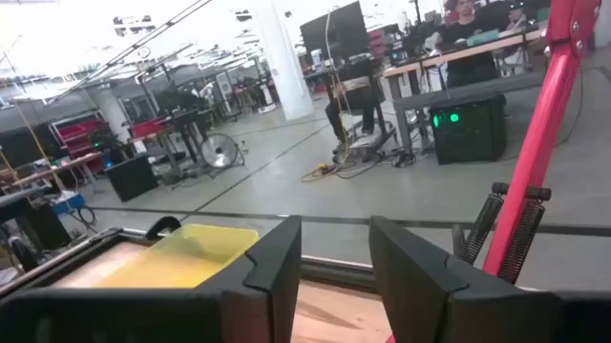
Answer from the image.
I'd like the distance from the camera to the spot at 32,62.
Approx. 4.29 m.
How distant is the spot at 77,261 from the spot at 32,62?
Approx. 5.23 m.
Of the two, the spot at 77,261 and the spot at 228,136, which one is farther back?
The spot at 228,136.
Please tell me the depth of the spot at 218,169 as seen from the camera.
Approx. 4.52 m.
